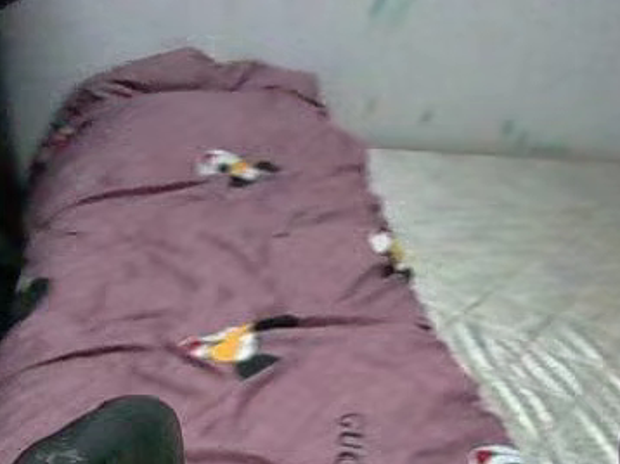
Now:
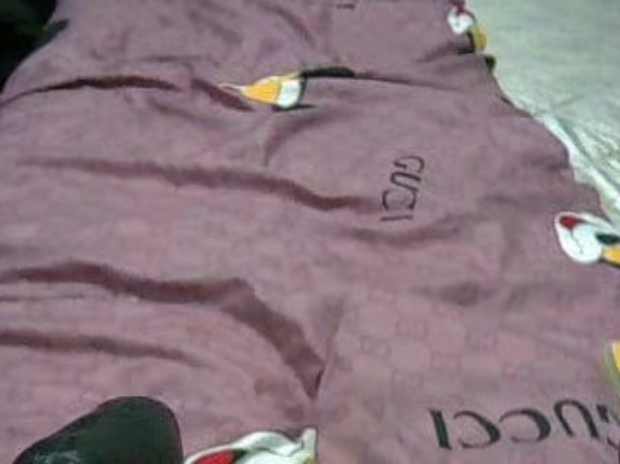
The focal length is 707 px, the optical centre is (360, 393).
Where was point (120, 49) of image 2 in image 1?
[98, 308]
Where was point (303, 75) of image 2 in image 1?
[256, 328]
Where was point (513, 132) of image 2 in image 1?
[432, 371]
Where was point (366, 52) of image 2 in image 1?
[303, 282]
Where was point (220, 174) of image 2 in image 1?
[202, 454]
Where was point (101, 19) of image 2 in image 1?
[77, 275]
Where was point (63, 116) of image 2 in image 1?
[63, 397]
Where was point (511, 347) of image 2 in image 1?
out of view
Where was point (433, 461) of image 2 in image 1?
out of view
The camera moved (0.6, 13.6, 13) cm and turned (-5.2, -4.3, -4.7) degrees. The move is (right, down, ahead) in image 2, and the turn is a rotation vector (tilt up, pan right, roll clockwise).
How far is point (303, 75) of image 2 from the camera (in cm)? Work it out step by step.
Match in image 1: (256, 328)
Lens distortion: small
Without the rotation = (256, 328) rotated by (5.2, 4.3, 4.7) degrees = (317, 257)
Parallax in y = 257 - 75 = 182 px
Pixels from centre = 257 - 393 = -136 px
Depth = (focal length * move down - pixels from centre * move ahead) / parallax = (707 * 13.6 - (-136) * 13) / 182 = (9615.2 - (-1768)) / 182 = 11383.2 / 182 = 62.5 cm
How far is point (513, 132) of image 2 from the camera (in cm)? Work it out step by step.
Match in image 1: (432, 371)
Lens distortion: small
Without the rotation = (432, 371) rotated by (5.2, 4.3, 4.7) degrees = (491, 314)
Parallax in y = 314 - 132 = 182 px
Pixels from centre = 314 - 393 = -79 px
Depth = (focal length * move down - pixels from centre * move ahead) / parallax = (707 * 13.6 - (-79) * 13) / 182 = (9615.2 - (-1027)) / 182 = 10642.2 / 182 = 58.5 cm
